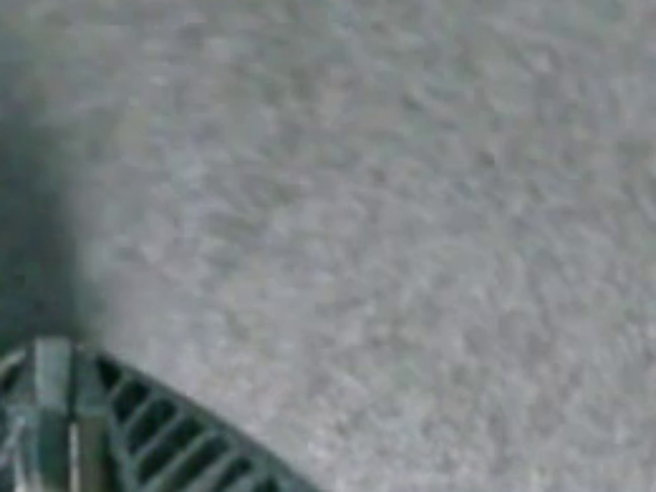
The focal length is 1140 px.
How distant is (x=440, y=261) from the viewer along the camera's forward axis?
167 mm

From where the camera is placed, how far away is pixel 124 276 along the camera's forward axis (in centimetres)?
15.0

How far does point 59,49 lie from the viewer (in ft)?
0.47

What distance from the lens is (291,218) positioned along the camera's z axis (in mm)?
158

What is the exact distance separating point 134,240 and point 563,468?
2.95 inches

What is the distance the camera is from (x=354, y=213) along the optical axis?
0.16m

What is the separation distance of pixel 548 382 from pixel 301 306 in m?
0.04

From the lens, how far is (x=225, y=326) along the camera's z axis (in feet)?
0.52

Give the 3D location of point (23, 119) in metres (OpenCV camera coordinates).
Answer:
(-0.039, -0.016, 0.142)

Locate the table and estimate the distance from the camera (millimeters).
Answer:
(518, 8), 163 millimeters

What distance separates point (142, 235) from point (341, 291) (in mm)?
30

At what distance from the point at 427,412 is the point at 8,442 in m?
0.07

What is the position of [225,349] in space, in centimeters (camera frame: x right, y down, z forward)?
(-1.4, 1.4, 15.7)

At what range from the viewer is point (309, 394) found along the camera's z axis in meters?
0.16

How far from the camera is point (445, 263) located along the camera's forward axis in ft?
0.55
